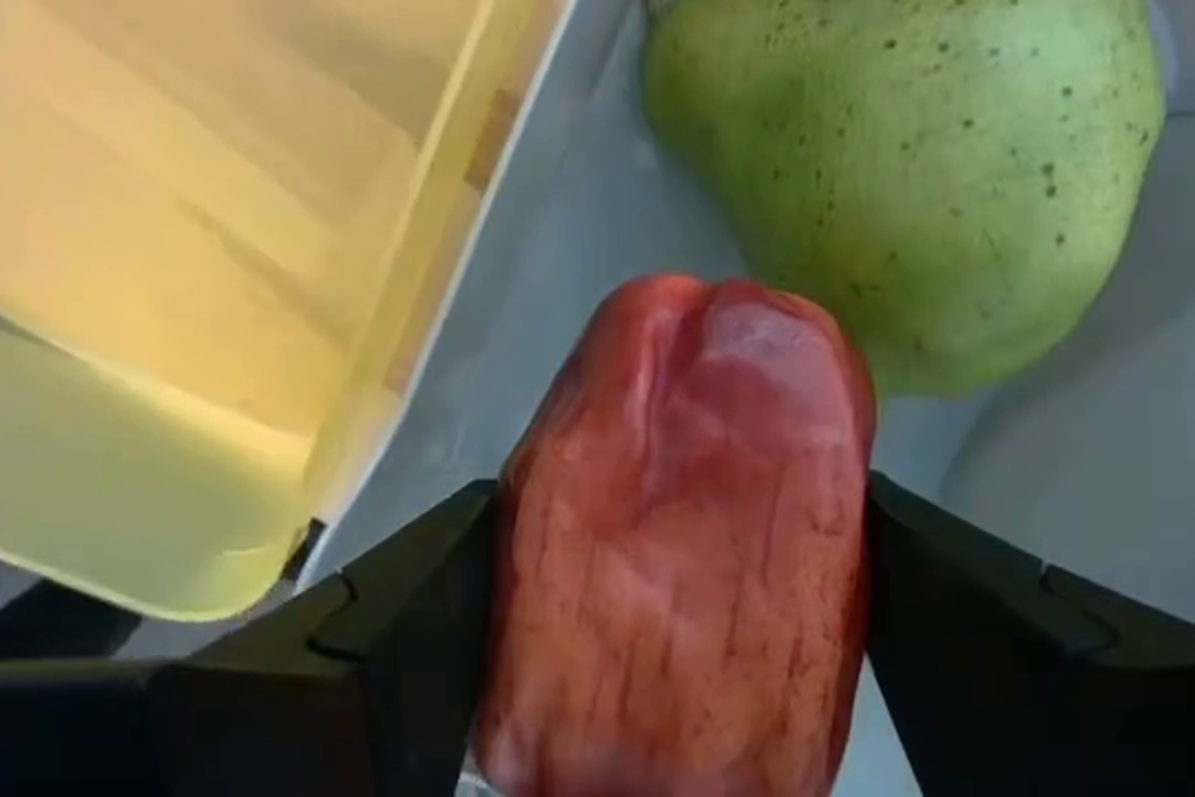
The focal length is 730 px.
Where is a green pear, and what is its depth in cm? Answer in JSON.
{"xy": [917, 136], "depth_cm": 10.9}
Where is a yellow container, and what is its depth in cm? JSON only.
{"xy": [193, 209], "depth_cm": 17.0}
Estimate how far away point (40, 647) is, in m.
0.184
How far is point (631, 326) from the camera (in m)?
0.094
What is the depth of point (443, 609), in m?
0.075
